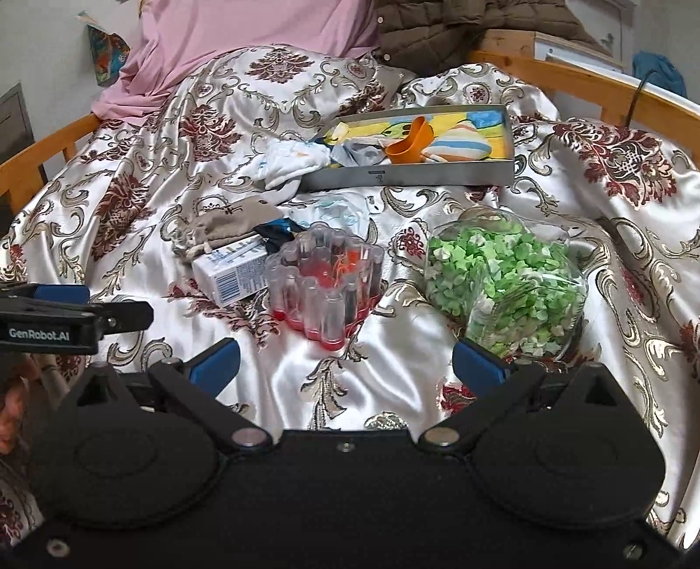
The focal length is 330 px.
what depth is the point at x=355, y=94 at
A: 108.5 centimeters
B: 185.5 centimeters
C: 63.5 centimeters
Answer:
C
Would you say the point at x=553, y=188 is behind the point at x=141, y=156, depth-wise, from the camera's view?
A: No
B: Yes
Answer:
A
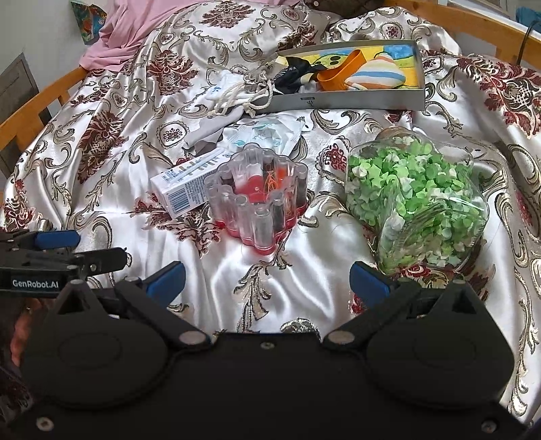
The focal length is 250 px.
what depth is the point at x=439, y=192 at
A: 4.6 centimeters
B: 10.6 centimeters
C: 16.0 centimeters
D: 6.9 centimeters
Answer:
C
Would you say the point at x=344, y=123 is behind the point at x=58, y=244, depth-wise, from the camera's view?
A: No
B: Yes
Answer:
B
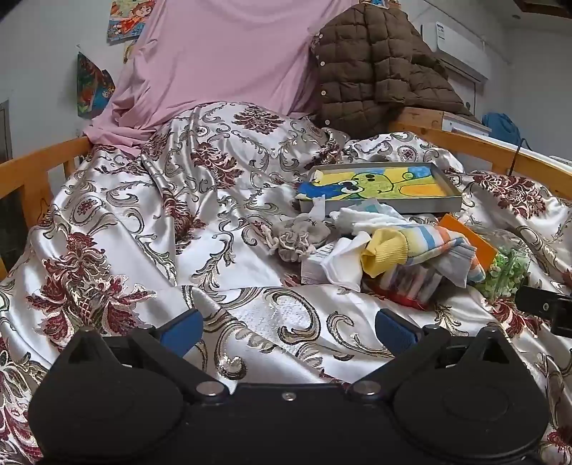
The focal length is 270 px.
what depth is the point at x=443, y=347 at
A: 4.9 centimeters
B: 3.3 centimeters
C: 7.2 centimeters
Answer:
C
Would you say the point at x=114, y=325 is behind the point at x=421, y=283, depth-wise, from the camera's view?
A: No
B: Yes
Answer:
A
